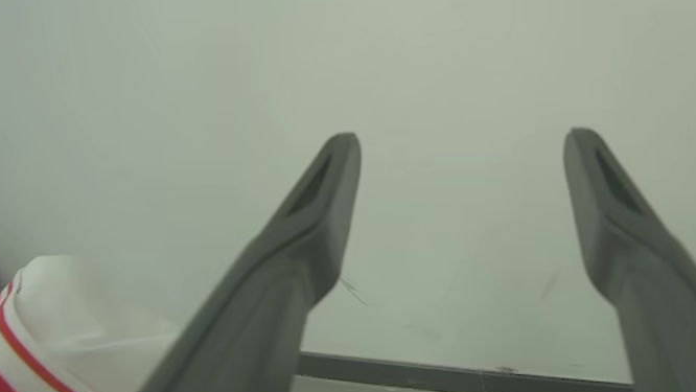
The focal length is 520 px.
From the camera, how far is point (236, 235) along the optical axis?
0.716m

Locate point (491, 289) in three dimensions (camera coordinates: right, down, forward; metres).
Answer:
(0.165, 0.106, 0.588)

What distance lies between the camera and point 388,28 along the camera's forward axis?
17.96 inches

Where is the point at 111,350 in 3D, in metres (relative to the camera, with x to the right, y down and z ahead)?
(-0.092, 0.060, 0.227)

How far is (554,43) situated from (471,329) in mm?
380

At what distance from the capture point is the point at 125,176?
0.744m

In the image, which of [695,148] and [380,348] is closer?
[695,148]

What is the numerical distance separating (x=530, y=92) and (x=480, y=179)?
111mm

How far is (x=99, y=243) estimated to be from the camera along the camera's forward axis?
865 mm

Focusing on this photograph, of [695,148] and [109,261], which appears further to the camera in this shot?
[109,261]

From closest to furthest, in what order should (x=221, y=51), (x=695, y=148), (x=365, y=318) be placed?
1. (x=695, y=148)
2. (x=221, y=51)
3. (x=365, y=318)

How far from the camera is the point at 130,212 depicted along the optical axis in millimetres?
787

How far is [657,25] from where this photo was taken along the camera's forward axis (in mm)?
351

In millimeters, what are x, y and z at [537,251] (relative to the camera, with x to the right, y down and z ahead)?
(200, 59, 528)

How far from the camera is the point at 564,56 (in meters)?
0.398

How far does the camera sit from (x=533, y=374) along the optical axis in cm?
64.1

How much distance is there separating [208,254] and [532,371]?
0.459m

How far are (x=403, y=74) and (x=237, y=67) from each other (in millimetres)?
189

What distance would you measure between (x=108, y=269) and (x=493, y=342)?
2.008 feet

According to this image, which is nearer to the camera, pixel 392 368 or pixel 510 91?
pixel 510 91

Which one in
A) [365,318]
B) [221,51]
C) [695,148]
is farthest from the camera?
[365,318]

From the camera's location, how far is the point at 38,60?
691 mm

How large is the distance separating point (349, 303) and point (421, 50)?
1.232 feet
